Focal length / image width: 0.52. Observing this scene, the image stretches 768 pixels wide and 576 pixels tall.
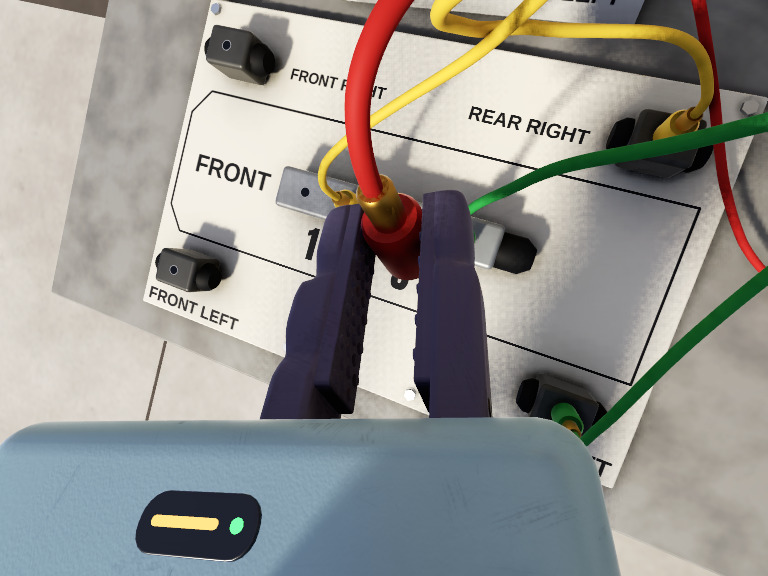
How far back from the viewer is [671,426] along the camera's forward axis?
32.1 cm

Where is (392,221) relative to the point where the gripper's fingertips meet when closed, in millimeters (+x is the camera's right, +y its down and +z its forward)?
(-10, 4, -15)

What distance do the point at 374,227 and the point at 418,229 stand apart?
11 mm

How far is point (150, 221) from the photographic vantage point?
438 mm

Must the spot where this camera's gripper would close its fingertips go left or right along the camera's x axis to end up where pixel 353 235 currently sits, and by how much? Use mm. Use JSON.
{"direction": "left", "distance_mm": 20}

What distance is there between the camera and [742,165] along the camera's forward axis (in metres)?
0.301

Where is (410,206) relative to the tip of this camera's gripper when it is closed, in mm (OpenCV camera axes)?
(-5, -1, -10)

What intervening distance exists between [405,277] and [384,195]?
3.6cm

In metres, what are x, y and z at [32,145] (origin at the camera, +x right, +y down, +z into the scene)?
(-1.342, -0.544, 1.578)

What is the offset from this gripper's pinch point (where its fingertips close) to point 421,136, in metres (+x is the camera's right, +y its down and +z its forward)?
(0.019, -0.105, 0.226)

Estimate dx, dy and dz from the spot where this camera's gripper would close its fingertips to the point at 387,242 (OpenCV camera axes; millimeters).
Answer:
(-11, 9, -11)

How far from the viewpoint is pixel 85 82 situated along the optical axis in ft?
4.917

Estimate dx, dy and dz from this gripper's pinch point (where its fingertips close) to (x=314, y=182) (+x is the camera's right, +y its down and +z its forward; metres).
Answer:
(-0.067, -0.064, 0.214)

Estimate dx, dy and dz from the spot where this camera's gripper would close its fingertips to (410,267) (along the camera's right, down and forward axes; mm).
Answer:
(-4, 15, 1)

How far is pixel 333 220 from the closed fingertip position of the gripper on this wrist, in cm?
2.6

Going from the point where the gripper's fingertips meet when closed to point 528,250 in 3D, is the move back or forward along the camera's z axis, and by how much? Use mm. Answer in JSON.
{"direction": "forward", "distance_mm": 181}

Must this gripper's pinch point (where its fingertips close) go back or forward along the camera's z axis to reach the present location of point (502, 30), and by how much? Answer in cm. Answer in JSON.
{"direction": "forward", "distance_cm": 1.9}

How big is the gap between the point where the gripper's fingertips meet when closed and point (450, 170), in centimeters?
23.7

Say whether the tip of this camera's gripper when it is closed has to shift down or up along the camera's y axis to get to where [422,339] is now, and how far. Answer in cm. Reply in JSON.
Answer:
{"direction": "down", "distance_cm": 3.1}

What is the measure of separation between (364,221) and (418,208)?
0.015m
